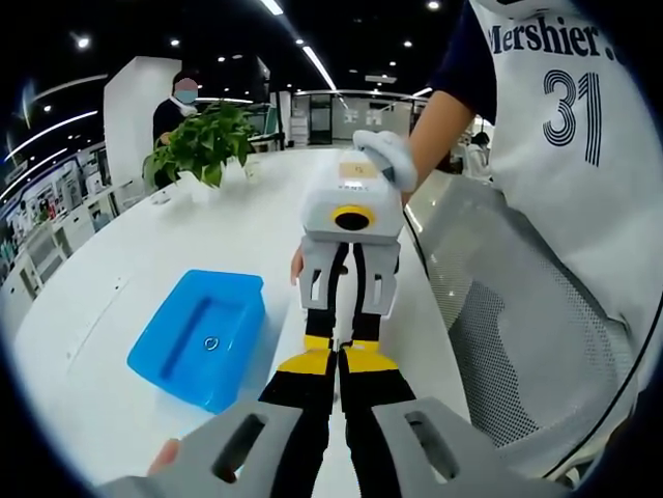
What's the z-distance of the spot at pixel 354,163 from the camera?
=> approximately 14.0 centimetres
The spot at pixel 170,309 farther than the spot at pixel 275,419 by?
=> approximately 16.2 centimetres
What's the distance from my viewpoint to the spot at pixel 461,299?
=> approximately 28.5 centimetres
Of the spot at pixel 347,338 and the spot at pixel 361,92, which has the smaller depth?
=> the spot at pixel 347,338
